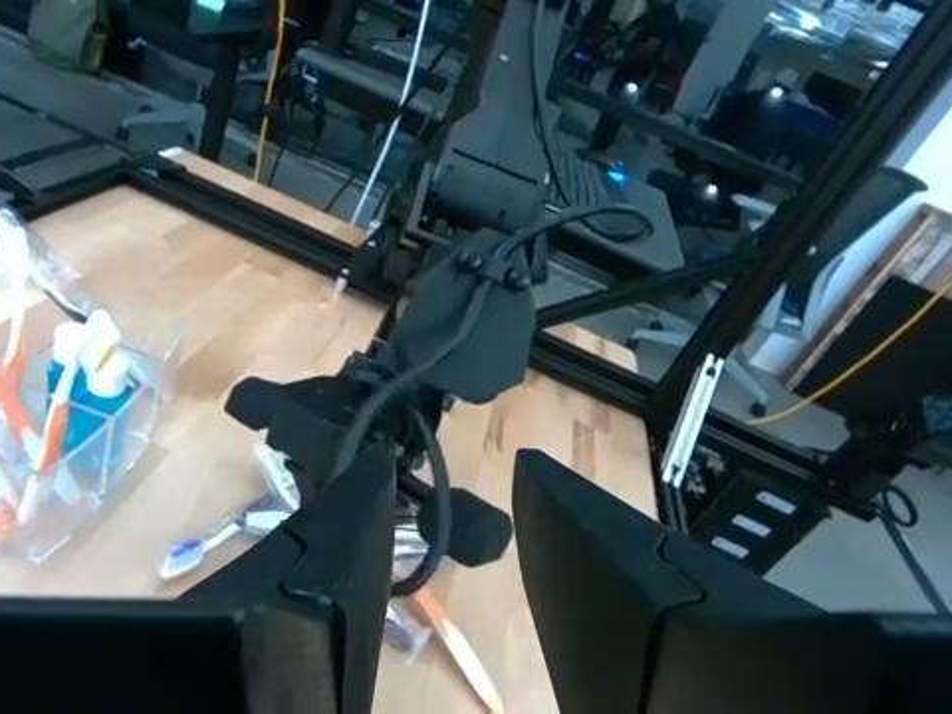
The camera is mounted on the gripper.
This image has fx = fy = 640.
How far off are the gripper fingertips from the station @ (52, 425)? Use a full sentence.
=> The gap from the gripper tips to the station @ (52, 425) is around 0.299 metres.
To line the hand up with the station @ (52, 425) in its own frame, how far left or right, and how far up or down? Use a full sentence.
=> The sideways and vertical offset from the gripper's axis to the station @ (52, 425) is 0.192 metres to the left and 0.091 metres down.
